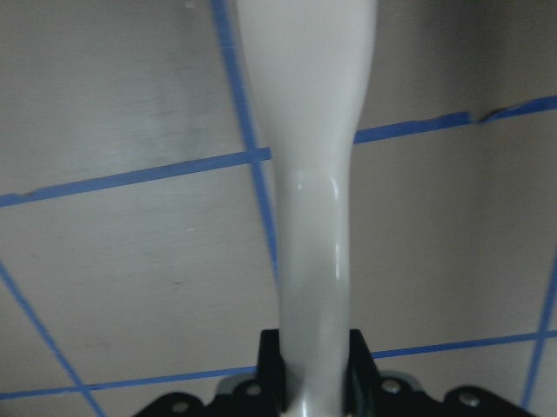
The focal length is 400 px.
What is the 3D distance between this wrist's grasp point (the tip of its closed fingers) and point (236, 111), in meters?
0.177

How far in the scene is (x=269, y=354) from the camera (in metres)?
0.137

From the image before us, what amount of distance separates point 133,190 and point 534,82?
0.293m

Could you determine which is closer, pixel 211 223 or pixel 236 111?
pixel 236 111

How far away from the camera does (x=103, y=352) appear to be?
16.23 inches

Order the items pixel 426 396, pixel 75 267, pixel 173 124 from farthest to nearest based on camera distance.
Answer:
pixel 75 267, pixel 173 124, pixel 426 396

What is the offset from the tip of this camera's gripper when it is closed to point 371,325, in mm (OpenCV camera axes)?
(76, 53, 228)

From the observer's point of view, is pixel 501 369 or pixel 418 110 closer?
pixel 418 110

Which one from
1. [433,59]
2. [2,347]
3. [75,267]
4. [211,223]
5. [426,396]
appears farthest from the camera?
[2,347]

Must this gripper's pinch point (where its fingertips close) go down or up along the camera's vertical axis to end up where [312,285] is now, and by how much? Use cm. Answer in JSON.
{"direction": "up", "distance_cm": 3.3}

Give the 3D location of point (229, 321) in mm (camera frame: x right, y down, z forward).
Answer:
(-48, 107, 387)

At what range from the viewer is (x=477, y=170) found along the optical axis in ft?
0.983

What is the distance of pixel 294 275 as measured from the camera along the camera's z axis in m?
0.134

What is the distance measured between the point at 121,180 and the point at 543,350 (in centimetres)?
43.2

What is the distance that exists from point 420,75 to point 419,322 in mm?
235

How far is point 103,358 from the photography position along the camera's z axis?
0.417 metres

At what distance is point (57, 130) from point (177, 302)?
0.587ft

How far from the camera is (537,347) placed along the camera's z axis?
0.404 m

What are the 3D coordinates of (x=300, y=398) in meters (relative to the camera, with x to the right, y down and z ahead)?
(0.007, 0.064, 0.137)

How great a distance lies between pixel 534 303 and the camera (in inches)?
14.63

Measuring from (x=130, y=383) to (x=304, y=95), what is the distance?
16.79 inches

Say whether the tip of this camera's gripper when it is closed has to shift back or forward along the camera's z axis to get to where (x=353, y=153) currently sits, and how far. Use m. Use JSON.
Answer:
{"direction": "forward", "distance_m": 0.133}

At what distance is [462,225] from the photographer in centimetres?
32.6

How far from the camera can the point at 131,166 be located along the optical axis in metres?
0.300

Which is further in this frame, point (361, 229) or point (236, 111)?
point (361, 229)

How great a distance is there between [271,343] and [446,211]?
0.226 m

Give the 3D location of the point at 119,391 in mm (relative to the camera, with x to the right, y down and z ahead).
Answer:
(-178, 202, 448)
